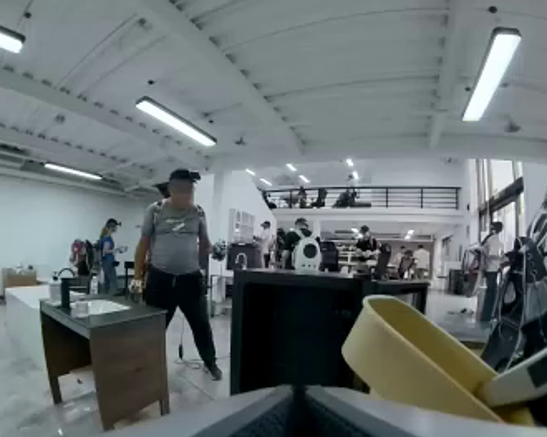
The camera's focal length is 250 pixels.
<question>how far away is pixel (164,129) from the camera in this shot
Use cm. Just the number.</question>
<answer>367.6</answer>
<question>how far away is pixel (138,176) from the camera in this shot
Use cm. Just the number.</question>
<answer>507.8</answer>
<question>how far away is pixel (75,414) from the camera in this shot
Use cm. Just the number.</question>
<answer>109.4</answer>
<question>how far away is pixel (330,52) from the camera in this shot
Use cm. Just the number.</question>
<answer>207.1</answer>
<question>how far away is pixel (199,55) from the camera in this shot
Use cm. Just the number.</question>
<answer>198.8</answer>
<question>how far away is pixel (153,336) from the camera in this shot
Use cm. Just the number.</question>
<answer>122.7</answer>
